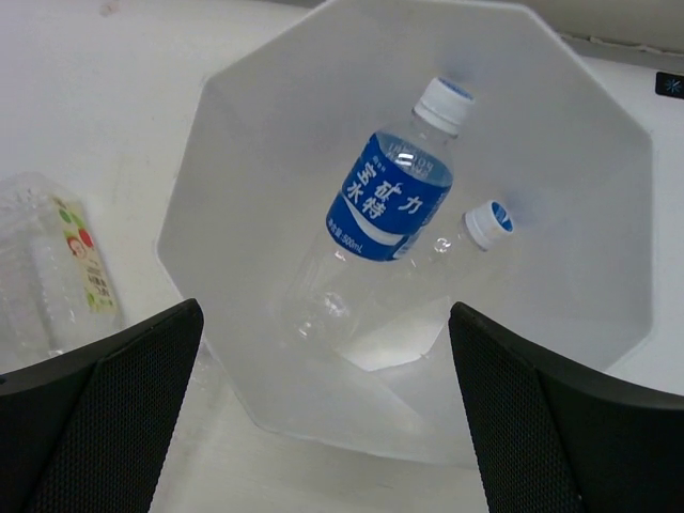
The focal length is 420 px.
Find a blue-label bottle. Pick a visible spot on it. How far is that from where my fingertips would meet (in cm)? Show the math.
Where the fingertips would meet: pixel (324, 309), depth ≈ 14.9 cm
Blue-label bottle: pixel (390, 197), depth ≈ 25.4 cm
Ahead = object depth - fingertip depth = 25.4 - 14.9 = 10.5 cm
Right of the fingertips ≈ 3.6 cm
Down from the fingertips ≈ -5.6 cm
Distance = √(ahead² + right² + down²) = √(10.5² + 3.6² + (-5.6)²) = 12.4 cm
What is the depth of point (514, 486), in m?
0.09
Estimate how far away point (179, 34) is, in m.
0.55
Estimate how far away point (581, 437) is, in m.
0.07
